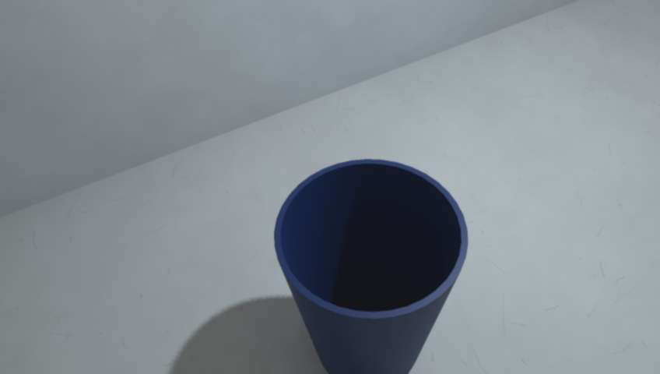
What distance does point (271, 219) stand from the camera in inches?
16.65

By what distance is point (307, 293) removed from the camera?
255 millimetres

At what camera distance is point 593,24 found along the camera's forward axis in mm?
551

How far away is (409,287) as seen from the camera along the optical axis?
0.349 meters

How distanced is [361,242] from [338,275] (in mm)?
28

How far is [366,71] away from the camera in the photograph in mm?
506

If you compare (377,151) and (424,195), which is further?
(377,151)

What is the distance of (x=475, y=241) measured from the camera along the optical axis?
1.328ft

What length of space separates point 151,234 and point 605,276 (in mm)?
303

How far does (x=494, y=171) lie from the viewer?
0.443 m

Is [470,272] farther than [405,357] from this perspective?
Yes

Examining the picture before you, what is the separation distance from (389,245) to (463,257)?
8.0 cm

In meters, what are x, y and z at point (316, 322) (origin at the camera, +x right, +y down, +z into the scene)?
(-0.006, 0.062, 0.275)

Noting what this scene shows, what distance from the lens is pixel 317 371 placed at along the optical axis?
1.152 ft

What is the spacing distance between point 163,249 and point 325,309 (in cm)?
19.4

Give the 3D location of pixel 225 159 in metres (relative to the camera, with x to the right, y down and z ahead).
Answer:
(-0.080, -0.021, 0.461)

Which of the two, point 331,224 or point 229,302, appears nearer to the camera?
point 331,224
